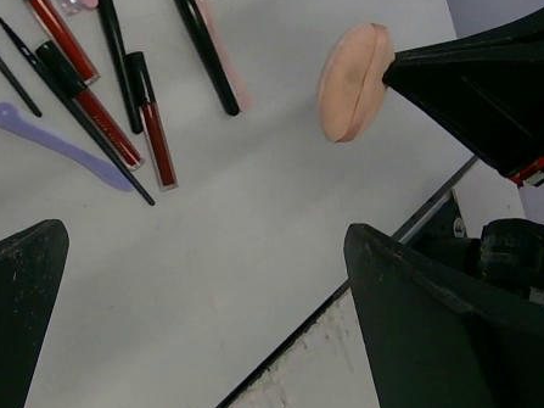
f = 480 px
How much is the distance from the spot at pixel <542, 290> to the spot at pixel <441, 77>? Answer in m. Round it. Approximately 0.30 metres.
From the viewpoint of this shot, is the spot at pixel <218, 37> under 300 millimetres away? no
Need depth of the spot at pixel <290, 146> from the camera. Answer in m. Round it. The camera is 0.44 metres from the spot at pixel <290, 146>.
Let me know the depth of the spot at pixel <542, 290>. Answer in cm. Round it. I'd estimate 46 centimetres.
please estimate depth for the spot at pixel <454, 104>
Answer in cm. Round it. The spot at pixel <454, 104> sits about 25 centimetres away.
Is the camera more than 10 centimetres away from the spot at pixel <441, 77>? yes
